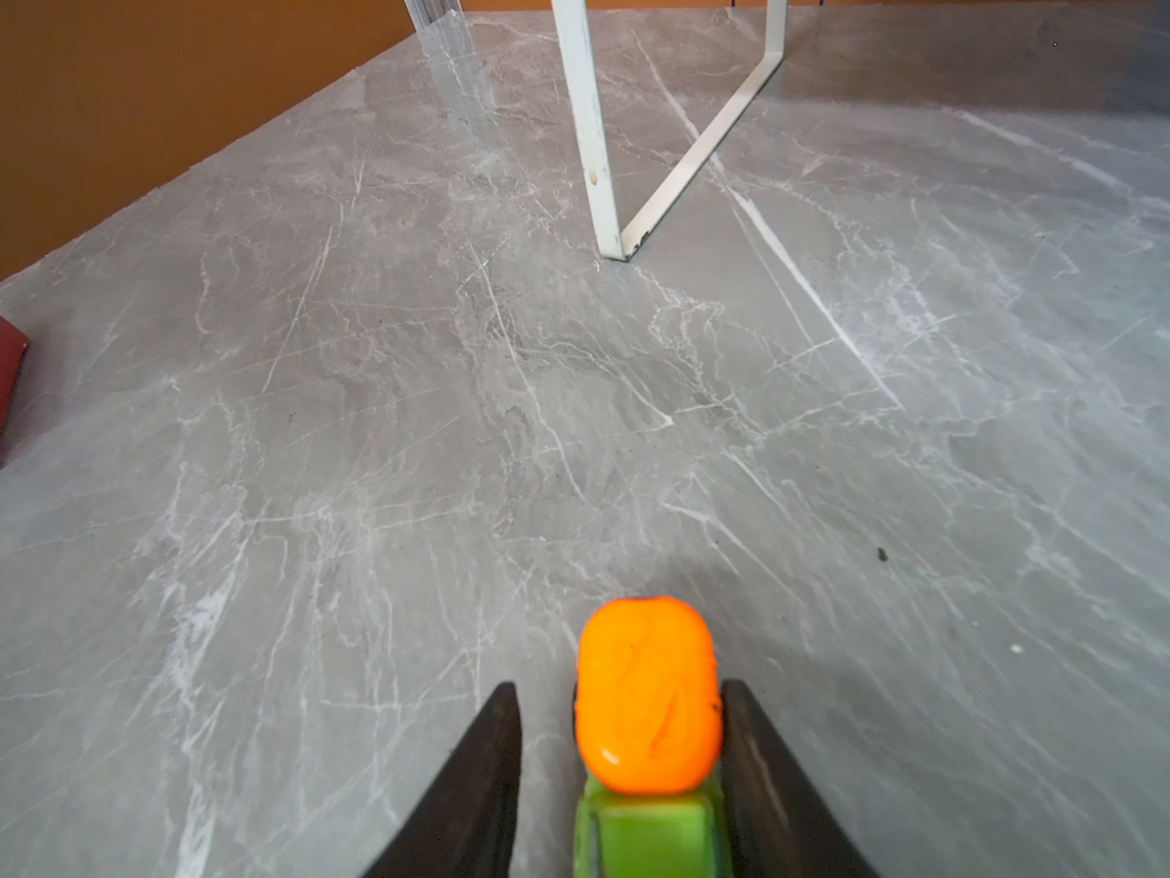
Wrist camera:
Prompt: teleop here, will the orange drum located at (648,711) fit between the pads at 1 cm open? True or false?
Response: false

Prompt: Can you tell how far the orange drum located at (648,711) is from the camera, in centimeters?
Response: 8.2 cm

